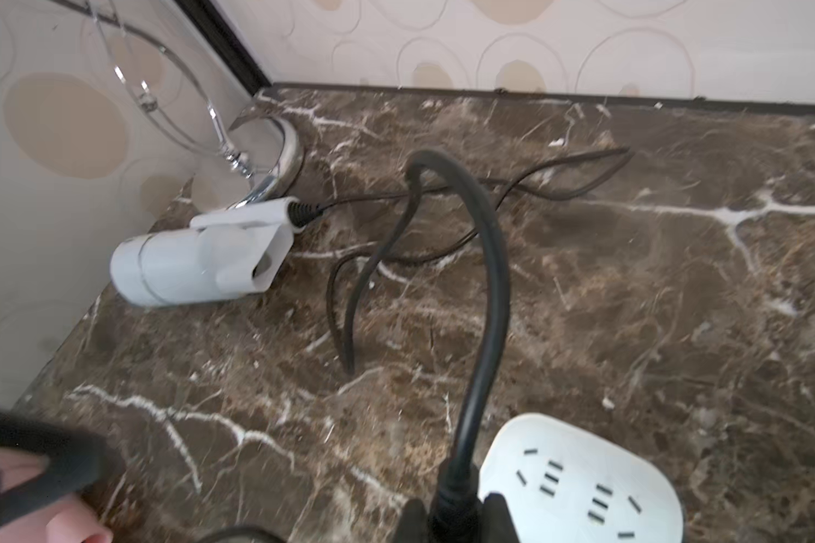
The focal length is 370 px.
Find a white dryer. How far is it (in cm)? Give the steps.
Position in the image: (187, 261)
Edge pixels: (110, 279), (293, 238)
Size in the image = √((293 - 110)² + (279 - 238)²) = 188 px
Physical size ≈ 17.0 cm
Distance from the camera = focal length × physical size / size in the image = 370 × 17.0 / 188 = 33.5 cm
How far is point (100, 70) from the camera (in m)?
0.44
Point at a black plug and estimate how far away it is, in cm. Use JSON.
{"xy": [456, 529], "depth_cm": 8.1}
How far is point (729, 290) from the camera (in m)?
0.23
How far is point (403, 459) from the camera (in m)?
0.25
